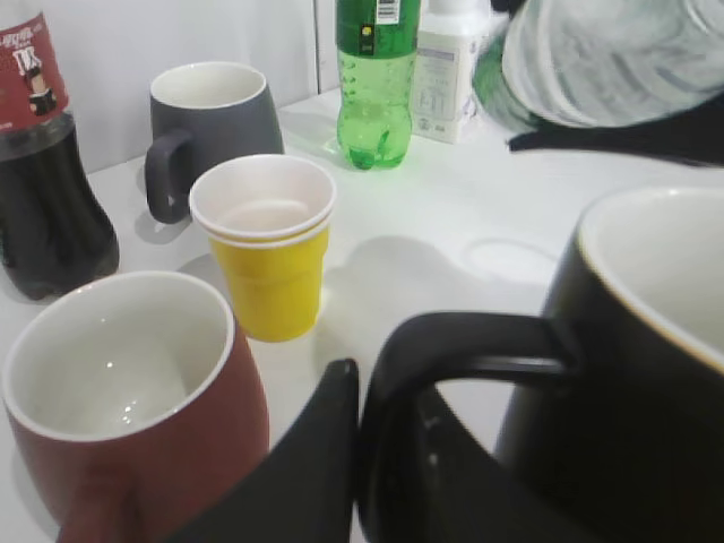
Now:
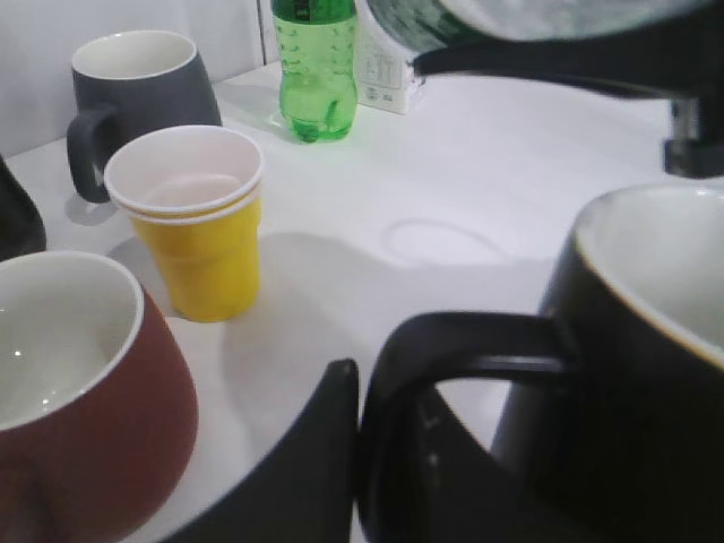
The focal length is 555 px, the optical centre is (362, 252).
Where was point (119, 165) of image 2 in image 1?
[202, 191]
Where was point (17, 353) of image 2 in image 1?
[109, 364]
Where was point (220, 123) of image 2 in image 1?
[283, 151]
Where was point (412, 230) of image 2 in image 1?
[466, 259]
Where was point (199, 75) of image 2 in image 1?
[267, 106]
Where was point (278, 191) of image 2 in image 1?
[335, 216]
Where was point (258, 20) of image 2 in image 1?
[315, 51]
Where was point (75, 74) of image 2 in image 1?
[152, 101]
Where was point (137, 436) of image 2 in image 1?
[223, 448]
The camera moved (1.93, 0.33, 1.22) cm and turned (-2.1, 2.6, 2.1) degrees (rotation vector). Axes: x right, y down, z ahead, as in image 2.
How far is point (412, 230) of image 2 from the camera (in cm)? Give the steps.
Match in image 1: (466, 259)
Lens distortion: small
Without the rotation = (466, 259) rotated by (2.1, -2.6, -2.1) degrees = (440, 235)
Shift in x = 440 - 412 = 28 px
Pixels from centre = 440 - 362 = 78 px
Depth = (focal length * move right - pixels from centre * move ahead) / shift = (555 * 1.93 - 78 * 1.22) / 28 = (1071.15 - 95.16) / 28 = 975.99 / 28 = 34.9 cm
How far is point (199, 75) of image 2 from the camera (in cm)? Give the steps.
Match in image 1: (267, 106)
Lens distortion: small
Without the rotation = (267, 106) rotated by (2.1, -2.6, -2.1) degrees = (234, 87)
Shift in x = 234 - 199 = 35 px
Pixels from centre = 234 - 362 = -128 px
Depth = (focal length * move right - pixels from centre * move ahead) / shift = (555 * 1.93 - (-128) * 1.22) / 35 = (1071.15 - (-156.16)) / 35 = 1227.31 / 35 = 35.1 cm
